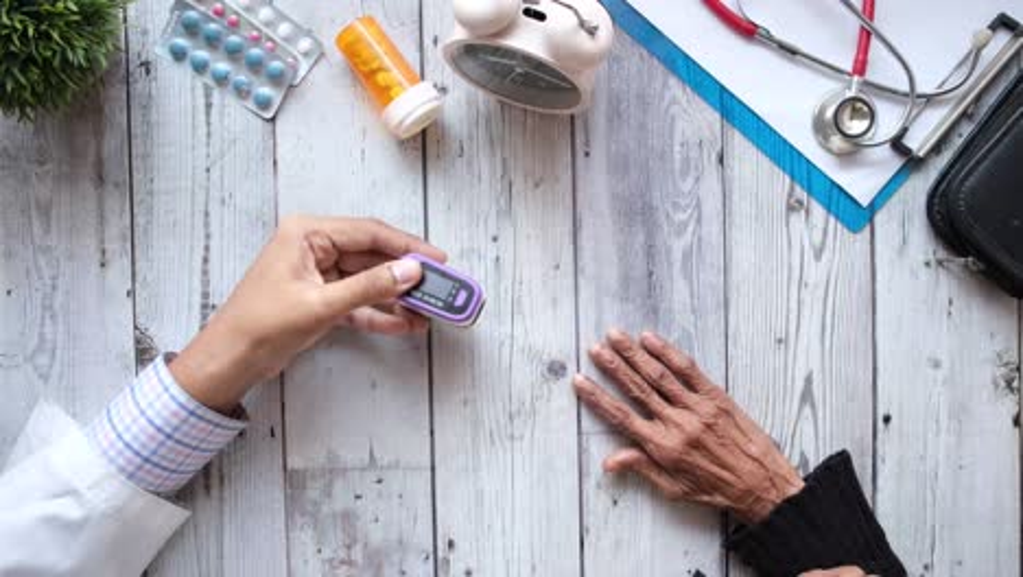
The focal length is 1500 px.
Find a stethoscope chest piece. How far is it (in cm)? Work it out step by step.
Location: (844, 121)
Edges: (827, 149), (860, 92)
Apparent size = √((860 - 827)² + (149 - 92)²) = 66 px
Real size ≈ 4.4 cm
Depth = focal length × real size / apparent size = 1500 × 4.4 / 66 = 100.0 cm
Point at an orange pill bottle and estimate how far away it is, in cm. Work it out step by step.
Location: (387, 77)
Edges: (348, 25), (425, 127)
Apparent size = √((425 - 348)² + (127 - 25)²) = 128 px
Real size ≈ 8.2 cm
Depth = focal length × real size / apparent size = 1500 × 8.2 / 128 = 96.1 cm
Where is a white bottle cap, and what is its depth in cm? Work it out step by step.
Location: (412, 110)
Edges: (387, 127), (438, 92)
Apparent size = √((438 - 387)² + (127 - 92)²) = 62 px
Real size ≈ 3.9 cm
Depth = focal length × real size / apparent size = 1500 × 3.9 / 62 = 94.4 cm
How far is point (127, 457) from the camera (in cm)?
93.4
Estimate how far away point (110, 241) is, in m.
0.982
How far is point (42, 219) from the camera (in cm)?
98.0
